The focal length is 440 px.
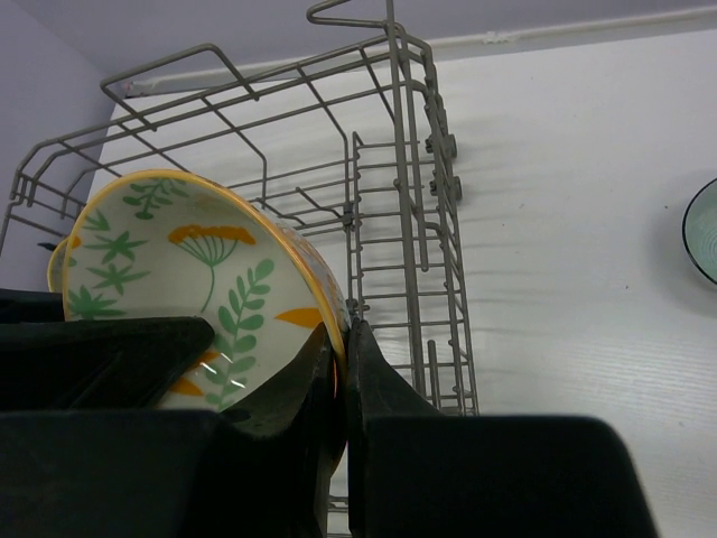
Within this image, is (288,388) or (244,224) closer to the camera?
(288,388)

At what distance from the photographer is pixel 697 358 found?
0.370 m

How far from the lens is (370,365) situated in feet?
0.332

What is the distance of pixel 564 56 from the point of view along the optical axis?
1.587ft

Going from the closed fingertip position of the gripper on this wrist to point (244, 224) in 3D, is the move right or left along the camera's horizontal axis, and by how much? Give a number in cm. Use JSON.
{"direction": "left", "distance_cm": 3.8}

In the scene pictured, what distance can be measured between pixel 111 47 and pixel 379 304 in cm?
57.9

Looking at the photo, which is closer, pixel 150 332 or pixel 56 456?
pixel 56 456

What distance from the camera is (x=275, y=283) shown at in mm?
176

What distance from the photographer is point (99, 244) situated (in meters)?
0.159

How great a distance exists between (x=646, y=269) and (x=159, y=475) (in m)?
0.461

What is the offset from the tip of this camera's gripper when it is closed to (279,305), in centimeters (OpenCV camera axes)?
(-2.7, -0.6, 2.8)

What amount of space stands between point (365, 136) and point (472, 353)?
0.280 m

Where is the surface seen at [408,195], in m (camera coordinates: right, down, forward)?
(0.026, -0.042, 0.242)

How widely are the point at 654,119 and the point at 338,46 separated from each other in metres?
0.385

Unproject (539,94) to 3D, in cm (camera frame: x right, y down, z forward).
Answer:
(19.6, -19.5, 48.1)

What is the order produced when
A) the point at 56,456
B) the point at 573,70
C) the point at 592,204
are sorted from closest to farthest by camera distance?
the point at 56,456 → the point at 592,204 → the point at 573,70

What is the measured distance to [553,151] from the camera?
45.9cm

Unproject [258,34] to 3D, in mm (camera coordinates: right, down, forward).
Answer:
(-137, -318, 587)

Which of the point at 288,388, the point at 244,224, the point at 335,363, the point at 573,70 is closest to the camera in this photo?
the point at 288,388

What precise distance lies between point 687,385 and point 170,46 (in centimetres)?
74.4

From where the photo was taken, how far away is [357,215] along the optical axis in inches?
19.01

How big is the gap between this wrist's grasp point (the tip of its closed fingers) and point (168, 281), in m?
0.082

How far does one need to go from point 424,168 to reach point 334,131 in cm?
13.3

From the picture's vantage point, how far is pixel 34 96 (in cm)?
63.0

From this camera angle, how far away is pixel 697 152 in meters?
0.412

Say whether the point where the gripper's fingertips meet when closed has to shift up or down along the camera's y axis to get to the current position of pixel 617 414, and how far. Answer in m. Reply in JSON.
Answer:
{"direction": "down", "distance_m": 0.103}

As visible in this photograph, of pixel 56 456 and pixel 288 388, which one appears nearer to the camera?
pixel 56 456
